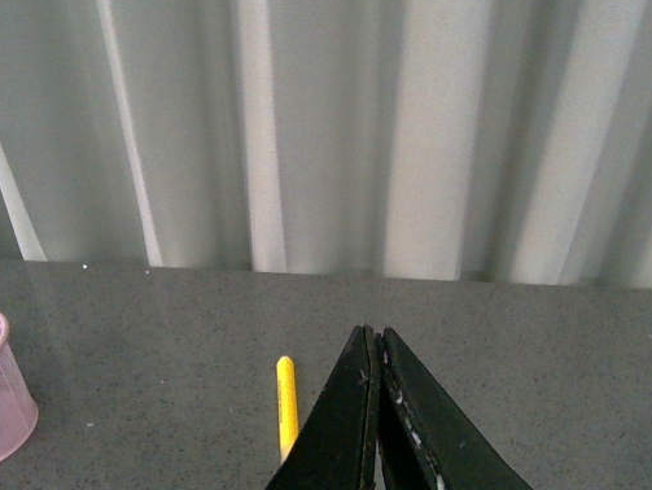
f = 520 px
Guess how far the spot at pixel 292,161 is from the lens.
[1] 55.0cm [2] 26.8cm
1
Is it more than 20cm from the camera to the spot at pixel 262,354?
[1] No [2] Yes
2
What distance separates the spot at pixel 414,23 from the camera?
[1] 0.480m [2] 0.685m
1
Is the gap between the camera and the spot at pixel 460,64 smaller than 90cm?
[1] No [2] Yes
2
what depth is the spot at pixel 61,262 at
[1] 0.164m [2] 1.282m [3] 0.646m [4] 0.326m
3
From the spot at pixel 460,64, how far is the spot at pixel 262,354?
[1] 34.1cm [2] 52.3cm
1
